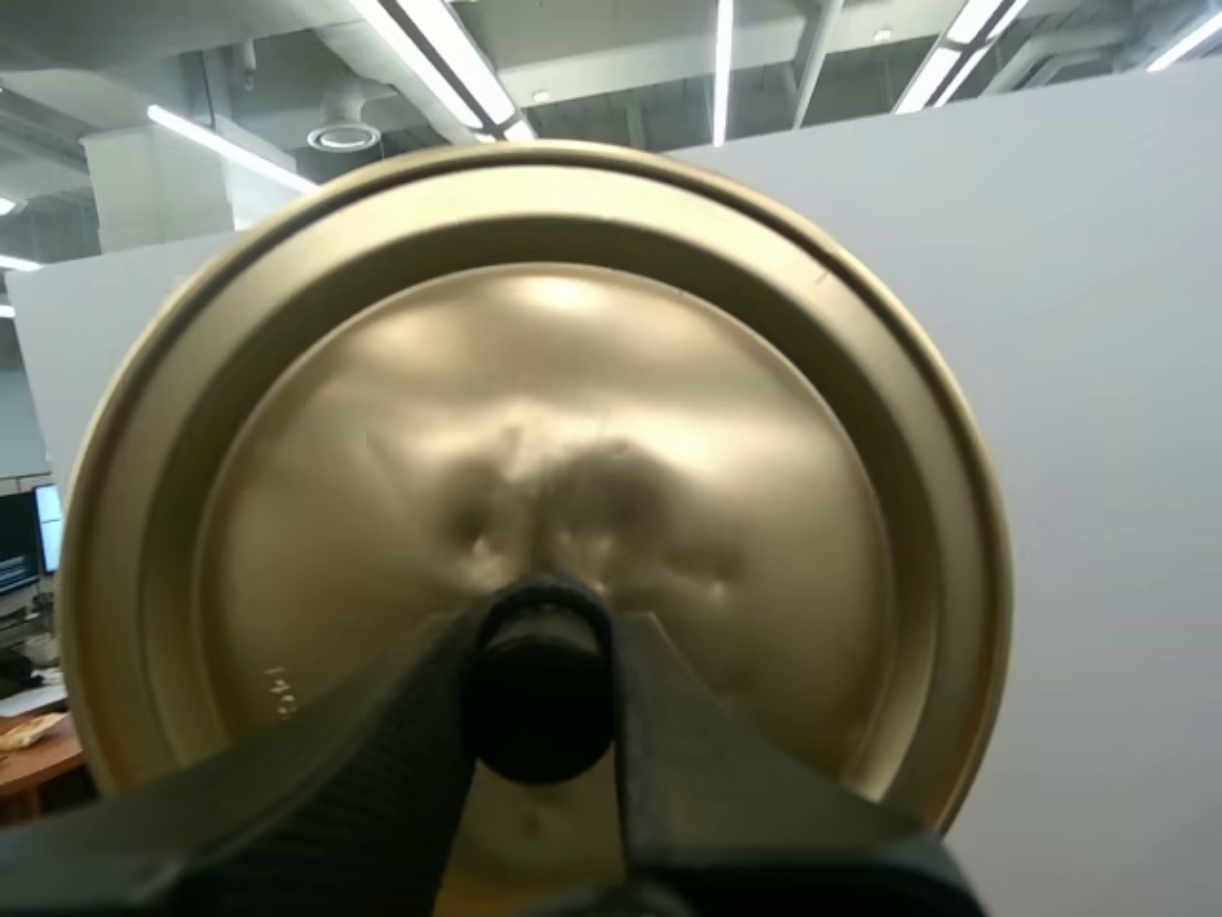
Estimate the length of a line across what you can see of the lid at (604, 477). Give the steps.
Physical size ≈ 18.4 cm
Opposite edges: (85, 456), (995, 494)
Size in pixels = √((995 − 85)² + (494 − 456)²) = 911 px
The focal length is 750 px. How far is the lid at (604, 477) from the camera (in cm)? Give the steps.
Distance from the camera = focal length × physical size / size in pixels = 750 × 18.4 / 911 = 15.1 cm
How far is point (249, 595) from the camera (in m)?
0.152
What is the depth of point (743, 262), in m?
0.154
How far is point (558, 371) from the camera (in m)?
0.155
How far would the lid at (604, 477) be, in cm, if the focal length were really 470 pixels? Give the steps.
Distance from the camera = focal length × physical size / size in pixels = 470 × 18.4 / 911 = 9.5 cm
